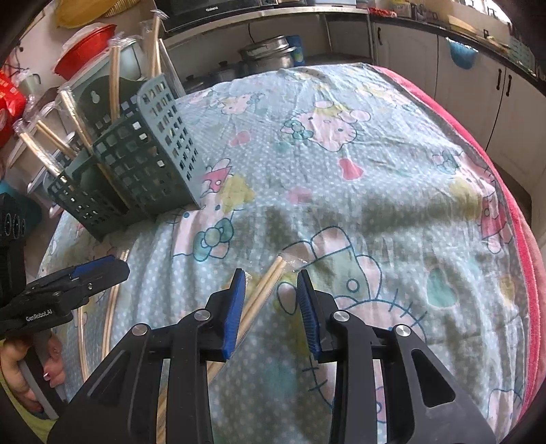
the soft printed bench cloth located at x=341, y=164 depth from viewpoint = 7 in
